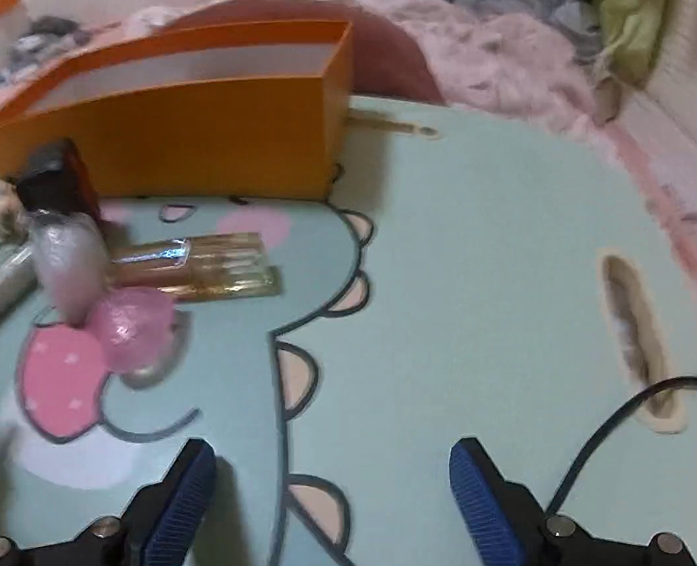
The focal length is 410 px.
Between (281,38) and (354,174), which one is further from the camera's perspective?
(281,38)

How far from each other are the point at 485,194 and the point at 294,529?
7.49 inches

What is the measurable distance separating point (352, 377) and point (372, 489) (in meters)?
0.040

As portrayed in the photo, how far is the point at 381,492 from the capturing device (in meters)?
0.110

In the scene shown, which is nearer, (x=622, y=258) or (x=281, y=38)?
(x=622, y=258)

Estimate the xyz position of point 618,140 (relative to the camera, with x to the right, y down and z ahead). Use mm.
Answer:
(536, -303, 645)

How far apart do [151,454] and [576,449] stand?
148 mm

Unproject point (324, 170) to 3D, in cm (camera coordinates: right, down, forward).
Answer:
(-1.1, -5.4, 19.0)

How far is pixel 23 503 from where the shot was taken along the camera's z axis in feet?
0.310

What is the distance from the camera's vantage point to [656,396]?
13.3cm

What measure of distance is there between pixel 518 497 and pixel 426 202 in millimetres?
156

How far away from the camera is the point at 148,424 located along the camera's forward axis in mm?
121

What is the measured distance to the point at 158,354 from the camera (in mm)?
132

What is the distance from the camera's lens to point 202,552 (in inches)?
3.71

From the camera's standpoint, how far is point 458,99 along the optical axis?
1.623 feet

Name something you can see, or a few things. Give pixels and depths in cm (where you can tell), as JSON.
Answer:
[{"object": "pink bag", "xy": [135, 325], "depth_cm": 13.4}, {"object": "black cable", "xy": [597, 437]}, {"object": "amber sticks", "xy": [214, 272], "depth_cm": 14.8}, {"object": "orange box", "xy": [201, 134], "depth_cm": 17.4}]

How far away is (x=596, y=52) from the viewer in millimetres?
702

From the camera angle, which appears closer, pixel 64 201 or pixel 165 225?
pixel 64 201
